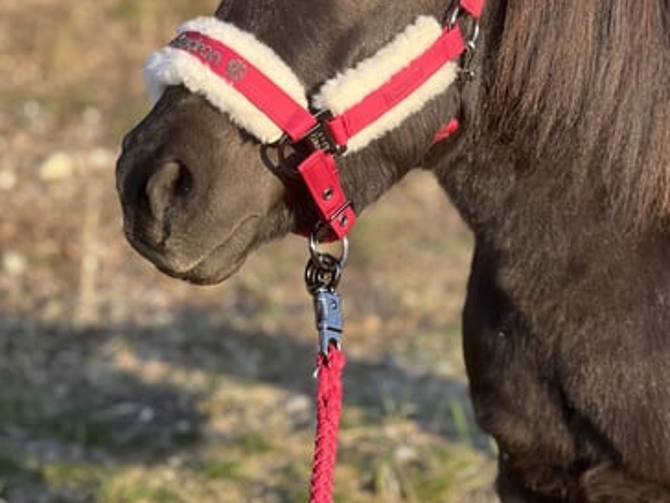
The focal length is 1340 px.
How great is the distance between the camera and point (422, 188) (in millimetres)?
8506

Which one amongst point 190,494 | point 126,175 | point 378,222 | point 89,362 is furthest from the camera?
point 378,222

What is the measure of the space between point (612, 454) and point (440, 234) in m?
5.03

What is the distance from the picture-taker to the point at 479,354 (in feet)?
9.90

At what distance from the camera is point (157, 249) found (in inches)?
90.9

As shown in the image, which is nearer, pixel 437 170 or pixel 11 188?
pixel 437 170

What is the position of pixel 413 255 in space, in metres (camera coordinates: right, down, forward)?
(0.44, 0.02, 7.50)

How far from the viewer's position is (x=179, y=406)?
5.78 metres

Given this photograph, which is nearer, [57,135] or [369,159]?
[369,159]

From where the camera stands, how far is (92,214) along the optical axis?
787cm

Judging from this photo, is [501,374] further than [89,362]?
No

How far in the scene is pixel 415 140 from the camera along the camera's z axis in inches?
99.3

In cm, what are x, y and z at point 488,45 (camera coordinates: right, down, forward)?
(30, -40, 256)

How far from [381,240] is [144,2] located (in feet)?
11.0

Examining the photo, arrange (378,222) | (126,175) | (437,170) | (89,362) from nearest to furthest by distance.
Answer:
(126,175), (437,170), (89,362), (378,222)

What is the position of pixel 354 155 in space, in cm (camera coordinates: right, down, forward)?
(4, -18, 246)

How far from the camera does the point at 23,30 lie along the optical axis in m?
9.72

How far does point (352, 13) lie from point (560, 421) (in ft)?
3.38

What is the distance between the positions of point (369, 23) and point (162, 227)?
0.52 metres

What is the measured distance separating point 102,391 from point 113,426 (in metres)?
0.38

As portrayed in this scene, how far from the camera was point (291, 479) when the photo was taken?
16.9 ft

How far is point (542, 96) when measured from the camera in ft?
8.45

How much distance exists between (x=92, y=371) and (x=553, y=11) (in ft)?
13.3
